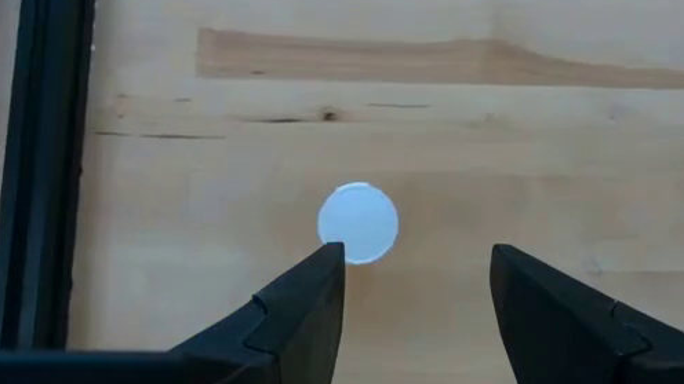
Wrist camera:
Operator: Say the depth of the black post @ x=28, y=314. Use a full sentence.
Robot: From where the picture was taken, the black post @ x=28, y=314 is about 0.191 m away.
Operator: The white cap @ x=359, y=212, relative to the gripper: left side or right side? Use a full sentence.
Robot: Relative to the gripper, the white cap @ x=359, y=212 is on the left.
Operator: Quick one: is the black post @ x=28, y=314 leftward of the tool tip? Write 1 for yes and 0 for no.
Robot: 1
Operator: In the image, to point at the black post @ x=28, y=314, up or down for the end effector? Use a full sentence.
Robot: Judging by the wrist camera, the tool tip reaches alignment with the black post @ x=28, y=314 by moving down.
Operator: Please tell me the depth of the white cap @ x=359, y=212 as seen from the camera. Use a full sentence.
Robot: The image puts the white cap @ x=359, y=212 at a depth of 0.154 m.
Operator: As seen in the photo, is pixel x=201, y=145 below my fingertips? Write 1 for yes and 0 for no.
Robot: 0.
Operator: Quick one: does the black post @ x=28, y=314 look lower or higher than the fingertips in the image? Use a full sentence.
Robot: In the image, the black post @ x=28, y=314 appears lower than the fingertips.
